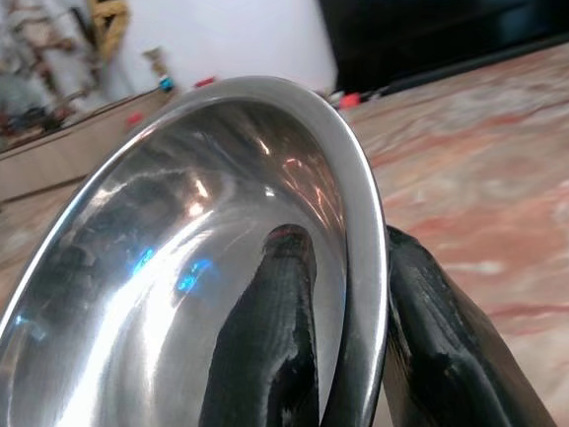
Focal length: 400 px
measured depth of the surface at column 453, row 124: 0.587 m
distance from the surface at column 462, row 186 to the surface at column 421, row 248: 0.370 m
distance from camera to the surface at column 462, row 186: 0.413 m
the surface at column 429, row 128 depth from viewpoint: 0.609 m
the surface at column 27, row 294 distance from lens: 0.166 m
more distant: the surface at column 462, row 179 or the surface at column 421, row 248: The surface at column 462, row 179
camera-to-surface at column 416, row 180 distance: 0.462 m
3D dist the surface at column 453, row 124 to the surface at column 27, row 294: 0.578 m
